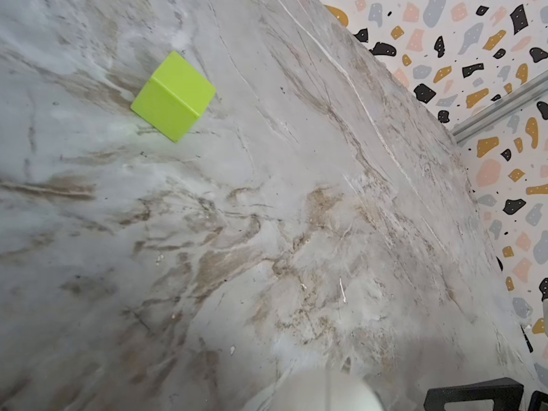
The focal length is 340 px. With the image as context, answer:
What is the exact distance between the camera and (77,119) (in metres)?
0.190

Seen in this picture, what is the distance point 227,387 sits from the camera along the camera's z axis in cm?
17.9

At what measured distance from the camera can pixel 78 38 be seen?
210 millimetres

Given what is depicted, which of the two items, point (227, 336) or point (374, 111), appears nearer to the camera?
point (227, 336)

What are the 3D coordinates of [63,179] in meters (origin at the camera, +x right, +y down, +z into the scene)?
(-0.094, -0.011, 0.174)

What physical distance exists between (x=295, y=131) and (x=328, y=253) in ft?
0.356

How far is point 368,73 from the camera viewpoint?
1.671 ft

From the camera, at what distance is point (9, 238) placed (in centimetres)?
15.2

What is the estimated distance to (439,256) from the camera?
42.1cm

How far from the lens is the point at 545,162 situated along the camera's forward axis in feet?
2.074

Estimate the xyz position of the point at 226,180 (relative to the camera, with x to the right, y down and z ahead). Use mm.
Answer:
(-29, -14, 236)

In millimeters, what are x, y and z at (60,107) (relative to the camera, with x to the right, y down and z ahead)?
(-101, -44, 187)

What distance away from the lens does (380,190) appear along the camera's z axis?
0.383 m

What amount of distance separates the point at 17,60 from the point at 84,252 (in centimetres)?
9.3

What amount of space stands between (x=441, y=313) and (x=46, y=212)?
0.366 m

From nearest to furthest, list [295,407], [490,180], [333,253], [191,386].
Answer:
[295,407] → [191,386] → [333,253] → [490,180]

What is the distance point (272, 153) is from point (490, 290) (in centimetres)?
44.6

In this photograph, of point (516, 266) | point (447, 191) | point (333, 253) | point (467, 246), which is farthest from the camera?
point (516, 266)

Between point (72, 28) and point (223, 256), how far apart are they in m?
0.143

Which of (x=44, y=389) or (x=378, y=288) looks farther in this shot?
(x=378, y=288)

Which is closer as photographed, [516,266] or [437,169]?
[437,169]

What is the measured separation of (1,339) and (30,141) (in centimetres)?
8.0

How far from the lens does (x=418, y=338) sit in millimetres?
313
